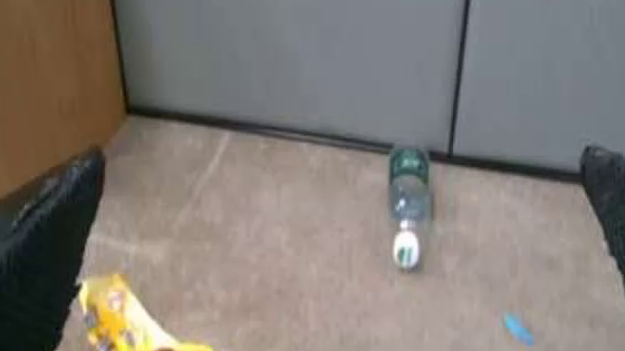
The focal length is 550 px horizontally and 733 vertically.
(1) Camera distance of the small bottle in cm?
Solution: 74.3cm
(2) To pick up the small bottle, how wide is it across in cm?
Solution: 5.4cm
